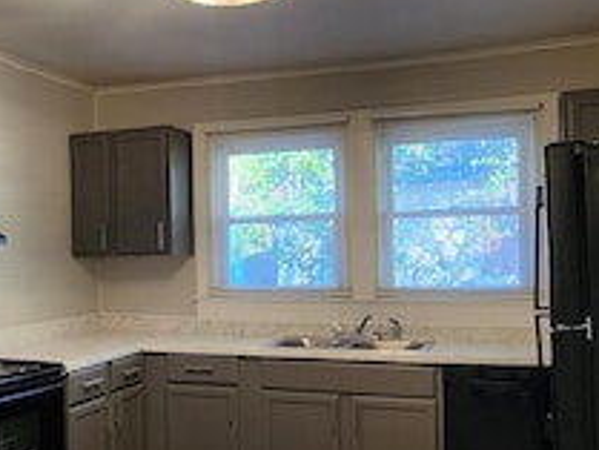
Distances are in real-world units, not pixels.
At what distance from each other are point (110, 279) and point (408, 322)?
200 cm

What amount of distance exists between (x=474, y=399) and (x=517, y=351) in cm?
45

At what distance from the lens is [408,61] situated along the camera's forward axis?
14.3ft

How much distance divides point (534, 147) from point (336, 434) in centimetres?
193

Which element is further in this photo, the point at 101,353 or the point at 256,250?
the point at 256,250

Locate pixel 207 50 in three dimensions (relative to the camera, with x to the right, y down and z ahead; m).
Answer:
(-0.52, -0.95, 4.05)

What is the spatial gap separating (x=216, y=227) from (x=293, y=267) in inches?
22.5

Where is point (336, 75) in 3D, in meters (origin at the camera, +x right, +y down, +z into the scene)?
(0.20, -0.88, 4.48)

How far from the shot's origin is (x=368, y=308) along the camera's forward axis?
4.39 meters

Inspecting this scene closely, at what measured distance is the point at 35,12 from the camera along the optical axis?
333 centimetres

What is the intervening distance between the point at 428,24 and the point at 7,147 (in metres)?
2.35

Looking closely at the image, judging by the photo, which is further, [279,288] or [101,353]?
[279,288]

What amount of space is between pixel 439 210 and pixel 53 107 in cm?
243

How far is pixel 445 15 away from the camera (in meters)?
3.62

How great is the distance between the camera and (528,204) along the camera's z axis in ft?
13.7

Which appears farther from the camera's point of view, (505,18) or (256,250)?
(256,250)

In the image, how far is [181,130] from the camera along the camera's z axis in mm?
4651

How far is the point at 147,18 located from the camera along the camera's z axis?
3470 mm

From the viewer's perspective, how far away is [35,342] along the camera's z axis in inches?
161

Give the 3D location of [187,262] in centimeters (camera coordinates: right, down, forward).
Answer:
(-75, 25, 469)

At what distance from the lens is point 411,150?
4410mm
